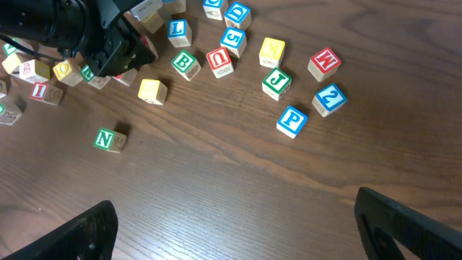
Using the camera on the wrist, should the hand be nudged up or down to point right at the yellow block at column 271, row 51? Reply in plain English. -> Up.
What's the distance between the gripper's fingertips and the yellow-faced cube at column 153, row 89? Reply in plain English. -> I'd put it at 12 inches.
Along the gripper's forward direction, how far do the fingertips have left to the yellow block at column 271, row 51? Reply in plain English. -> 11 inches or so.
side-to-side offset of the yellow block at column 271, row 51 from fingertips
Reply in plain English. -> My estimate is 2 inches to the right.
